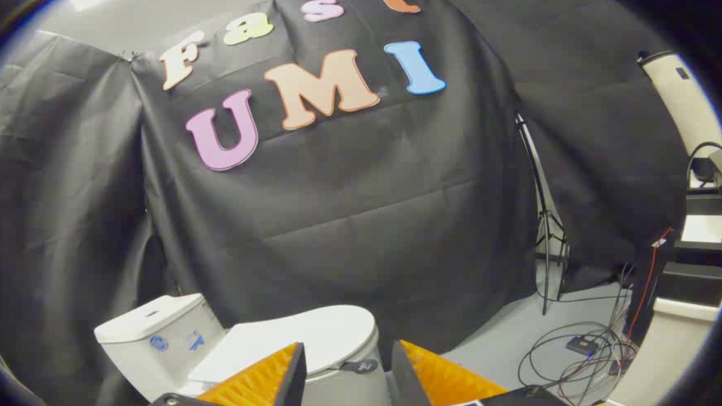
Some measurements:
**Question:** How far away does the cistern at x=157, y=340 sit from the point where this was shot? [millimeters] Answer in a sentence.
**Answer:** From the viewpoint of this photo, the cistern at x=157, y=340 is 354 mm away.

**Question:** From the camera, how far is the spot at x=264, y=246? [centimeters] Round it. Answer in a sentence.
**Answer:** The distance from the camera to the spot at x=264, y=246 is 80 cm.

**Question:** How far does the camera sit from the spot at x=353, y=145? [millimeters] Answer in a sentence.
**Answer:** From the lens, the spot at x=353, y=145 is about 815 mm away.

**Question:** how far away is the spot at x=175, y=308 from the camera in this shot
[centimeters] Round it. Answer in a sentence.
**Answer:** The distance from the camera to the spot at x=175, y=308 is 48 cm.

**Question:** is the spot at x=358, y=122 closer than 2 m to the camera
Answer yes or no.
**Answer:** yes

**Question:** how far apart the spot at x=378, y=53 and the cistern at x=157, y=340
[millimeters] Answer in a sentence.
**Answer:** The Euclidean distance from the spot at x=378, y=53 to the cistern at x=157, y=340 measures 1172 mm.

